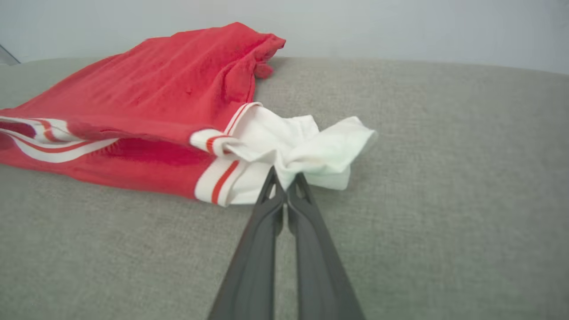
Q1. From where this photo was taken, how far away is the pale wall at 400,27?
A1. 38.0 centimetres

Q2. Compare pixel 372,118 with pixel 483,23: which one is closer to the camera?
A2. Pixel 372,118

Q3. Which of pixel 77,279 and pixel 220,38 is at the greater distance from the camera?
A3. Pixel 220,38

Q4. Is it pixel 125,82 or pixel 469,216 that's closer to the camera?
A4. Pixel 469,216

